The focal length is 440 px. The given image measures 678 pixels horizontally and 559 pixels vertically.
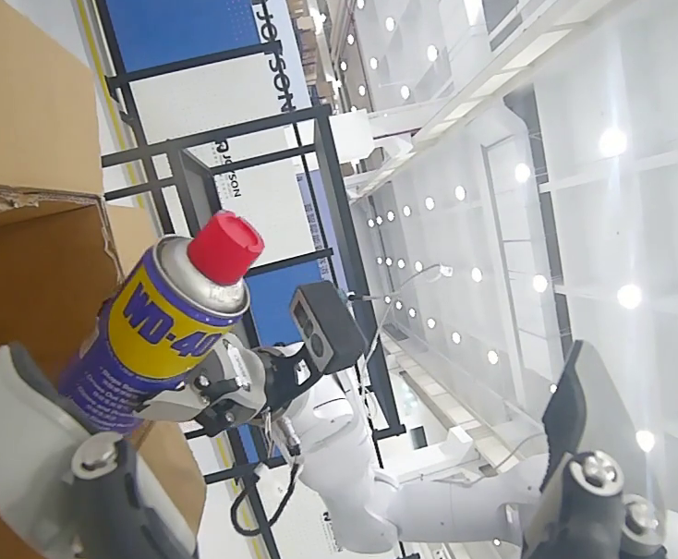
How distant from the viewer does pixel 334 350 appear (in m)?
0.315

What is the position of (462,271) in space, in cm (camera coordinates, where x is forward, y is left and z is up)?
(686.4, -191.8, 13.0)

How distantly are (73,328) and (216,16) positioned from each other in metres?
3.028

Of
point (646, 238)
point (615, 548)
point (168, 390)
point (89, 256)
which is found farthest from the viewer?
point (646, 238)

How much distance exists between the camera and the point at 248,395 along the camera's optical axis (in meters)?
0.340

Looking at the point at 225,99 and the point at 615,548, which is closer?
the point at 615,548

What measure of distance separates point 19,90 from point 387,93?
7.526 meters

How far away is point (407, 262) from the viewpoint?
293.42 inches

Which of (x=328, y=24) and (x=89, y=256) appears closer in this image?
(x=89, y=256)

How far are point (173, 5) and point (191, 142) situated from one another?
8.123 ft

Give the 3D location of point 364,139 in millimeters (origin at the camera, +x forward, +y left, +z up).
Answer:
(6434, -361, 1966)

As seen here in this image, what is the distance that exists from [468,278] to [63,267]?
264.42 inches

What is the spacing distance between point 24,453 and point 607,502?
10.9 cm

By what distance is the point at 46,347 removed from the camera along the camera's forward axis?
1.579ft

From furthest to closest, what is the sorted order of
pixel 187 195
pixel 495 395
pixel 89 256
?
pixel 495 395 → pixel 187 195 → pixel 89 256

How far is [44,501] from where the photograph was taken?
7.9 centimetres

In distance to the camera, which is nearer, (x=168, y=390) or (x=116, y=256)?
(x=168, y=390)

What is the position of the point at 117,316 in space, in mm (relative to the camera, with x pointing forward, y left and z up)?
(248, 123, -21)

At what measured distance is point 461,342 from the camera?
7043mm

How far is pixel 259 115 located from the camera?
303.9 centimetres

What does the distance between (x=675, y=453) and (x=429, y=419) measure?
10.800 feet

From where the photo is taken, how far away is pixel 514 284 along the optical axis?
6.108 meters

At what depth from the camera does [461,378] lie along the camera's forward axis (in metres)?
6.930
